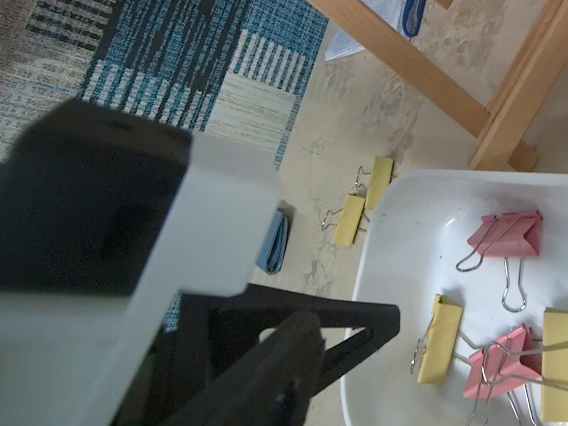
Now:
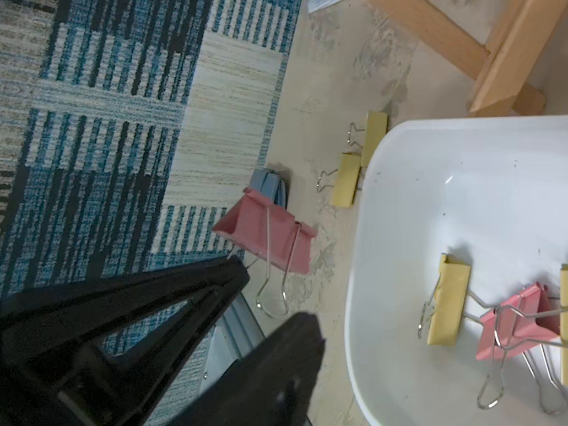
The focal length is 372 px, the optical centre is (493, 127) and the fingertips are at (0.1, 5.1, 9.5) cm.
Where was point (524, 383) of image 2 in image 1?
[507, 423]
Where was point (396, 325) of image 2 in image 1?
[390, 362]
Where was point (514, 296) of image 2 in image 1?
[501, 337]
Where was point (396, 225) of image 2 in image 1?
[396, 265]
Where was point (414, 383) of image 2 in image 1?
[404, 419]
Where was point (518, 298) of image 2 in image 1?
[505, 339]
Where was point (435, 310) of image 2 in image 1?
[427, 349]
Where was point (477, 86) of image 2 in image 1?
[478, 143]
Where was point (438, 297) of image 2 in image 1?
[430, 337]
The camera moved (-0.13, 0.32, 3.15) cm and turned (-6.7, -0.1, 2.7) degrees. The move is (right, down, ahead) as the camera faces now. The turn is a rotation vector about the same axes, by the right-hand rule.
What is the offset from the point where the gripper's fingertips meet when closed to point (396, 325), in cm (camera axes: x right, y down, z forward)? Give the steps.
In image 1: (390, 362)
Lens distortion: small, but non-square pixels can throw off triangulation
Depth ≈ 25.6 cm
Right of the camera ≈ -6.7 cm
Down from the camera ≈ 12.8 cm
Offset = (right, down, depth) - fingertips = (-6.7, 12.8, 25.6) - (0.1, 5.1, 9.5) = (-6.8, 7.7, 16.1) cm
Between the fingers? no
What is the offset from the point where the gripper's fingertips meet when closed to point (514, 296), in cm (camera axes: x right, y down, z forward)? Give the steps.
In image 1: (501, 337)
Lens distortion: small, but non-square pixels can throw off triangulation
Depth ≈ 22.8 cm
Right of the camera ≈ 1.3 cm
Down from the camera ≈ 9.7 cm
Offset = (right, down, depth) - fingertips = (1.3, 9.7, 22.8) - (0.1, 5.1, 9.5) = (1.2, 4.6, 13.3) cm
Between the fingers? no
